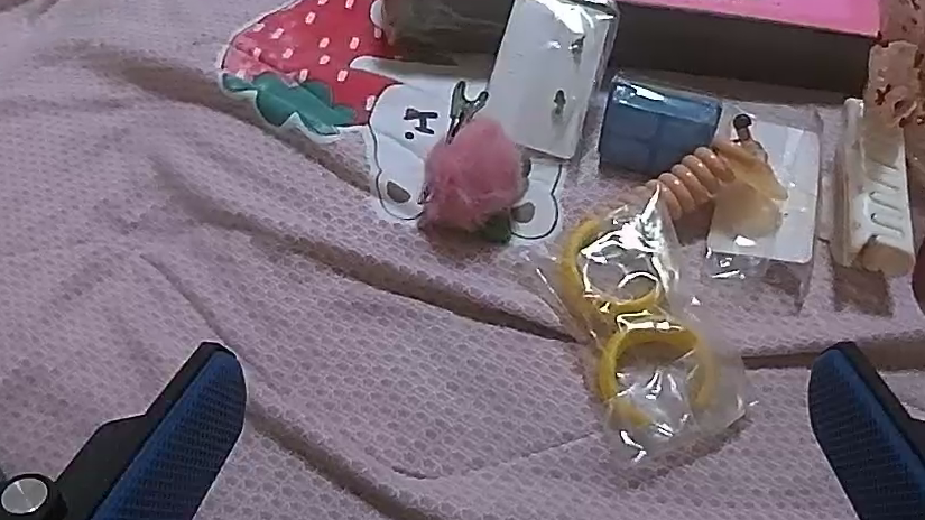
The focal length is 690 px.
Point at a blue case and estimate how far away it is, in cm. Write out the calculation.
Position in the image: (655, 126)
Opposite edges: (603, 120), (712, 141)
Apparent size = sqrt((712 - 603)^2 + (141 - 120)^2) = 111 px
Actual size: about 4.2 cm
Distance from the camera = focal length * actual size / apparent size = 690 * 4.2 / 111 = 26.1 cm
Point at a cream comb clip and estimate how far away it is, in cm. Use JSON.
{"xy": [868, 204], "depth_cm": 23.6}
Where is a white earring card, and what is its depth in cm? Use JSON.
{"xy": [552, 84], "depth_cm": 27.2}
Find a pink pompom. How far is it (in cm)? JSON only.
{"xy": [470, 179], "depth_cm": 23.0}
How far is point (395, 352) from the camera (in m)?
0.211
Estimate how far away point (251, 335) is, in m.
0.210
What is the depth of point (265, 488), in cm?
17.9
